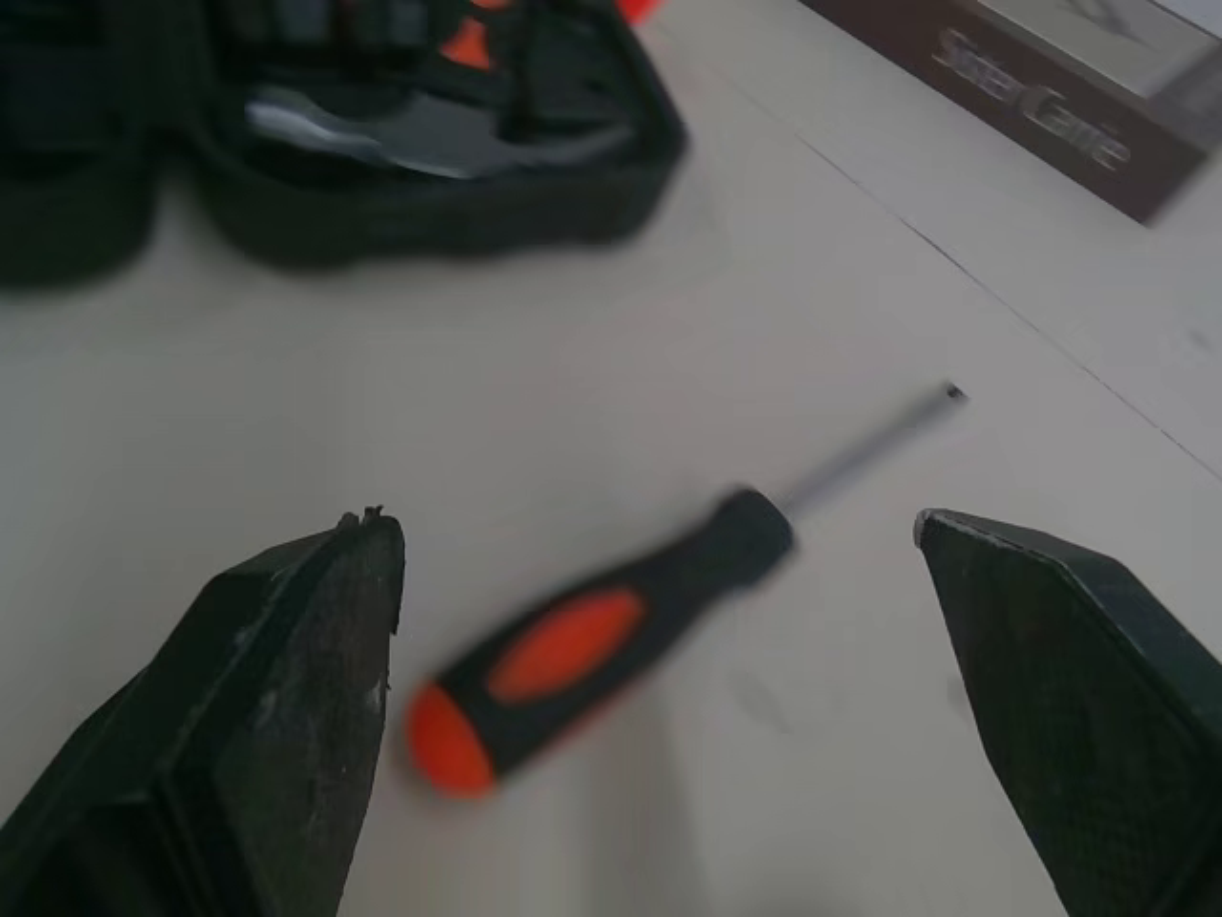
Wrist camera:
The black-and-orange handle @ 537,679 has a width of 0.02 m.
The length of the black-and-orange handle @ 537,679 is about 0.09 m.
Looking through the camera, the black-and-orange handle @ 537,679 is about 0.13 m away.
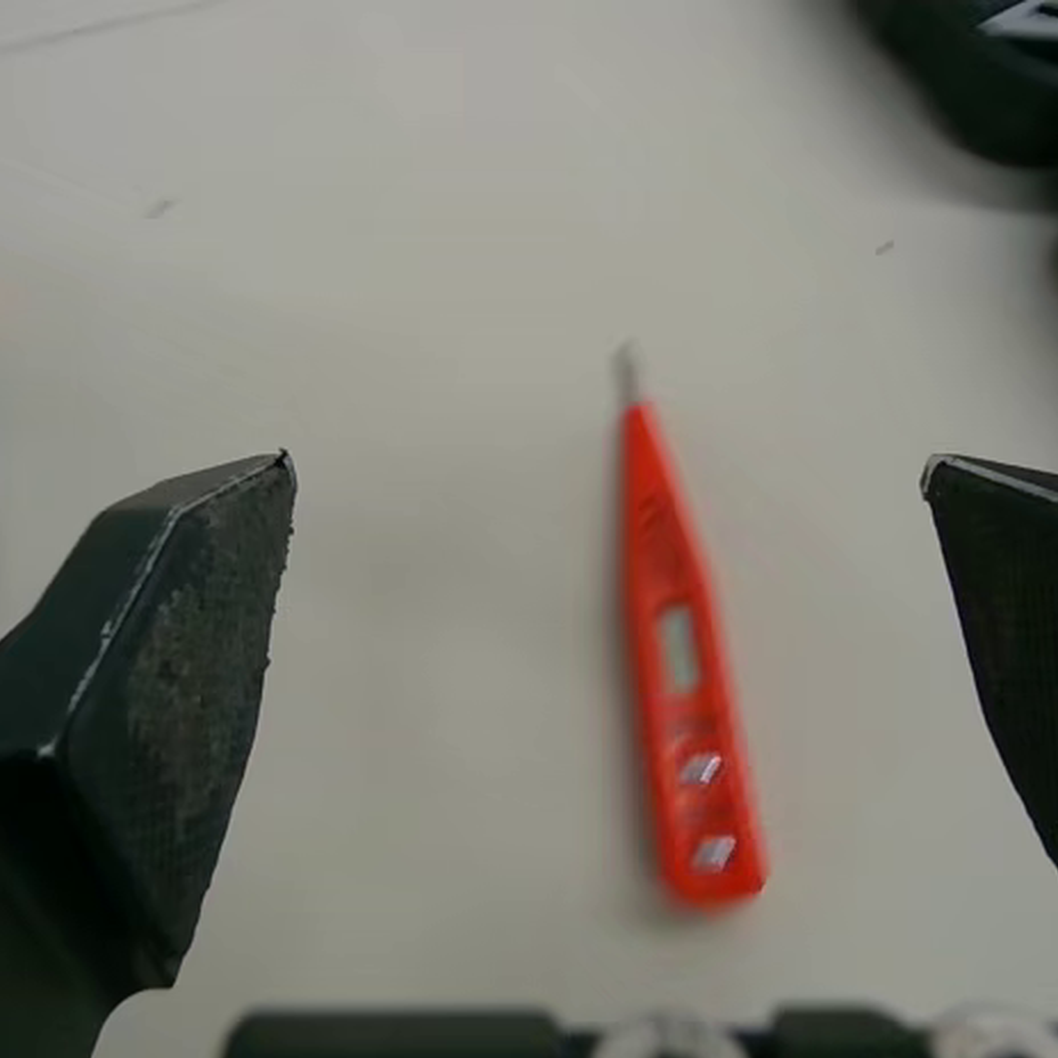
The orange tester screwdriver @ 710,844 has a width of 0.02 m.
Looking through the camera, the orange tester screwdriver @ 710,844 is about 0.16 m away.
